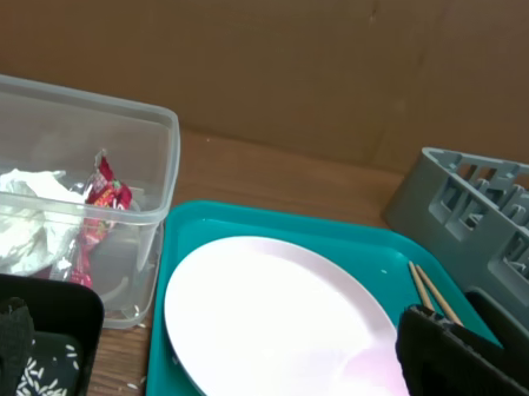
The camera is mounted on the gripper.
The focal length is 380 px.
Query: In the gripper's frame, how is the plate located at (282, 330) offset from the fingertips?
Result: right 5.2 cm; down 16.4 cm; forward 15.0 cm
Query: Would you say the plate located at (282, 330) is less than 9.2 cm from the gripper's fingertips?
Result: no
